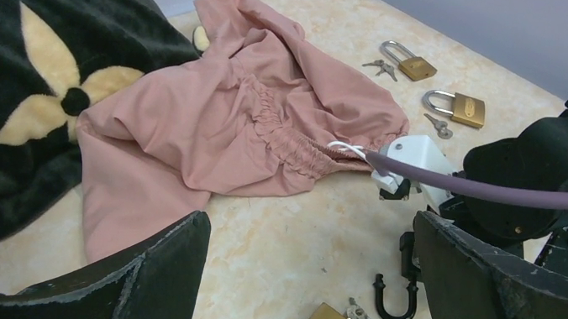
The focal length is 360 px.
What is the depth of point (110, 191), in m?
0.380
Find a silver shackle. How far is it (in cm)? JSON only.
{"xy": [443, 94], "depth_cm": 63.0}
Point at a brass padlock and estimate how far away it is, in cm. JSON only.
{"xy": [465, 114], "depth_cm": 58.2}
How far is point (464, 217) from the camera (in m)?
0.271
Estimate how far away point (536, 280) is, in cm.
7.9
